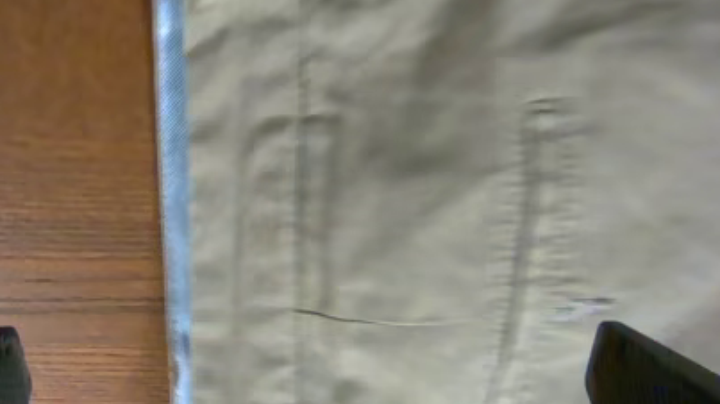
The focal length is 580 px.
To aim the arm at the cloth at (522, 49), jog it 78 millimeters right and 12 millimeters up.
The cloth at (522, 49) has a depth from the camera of 215 millimeters.
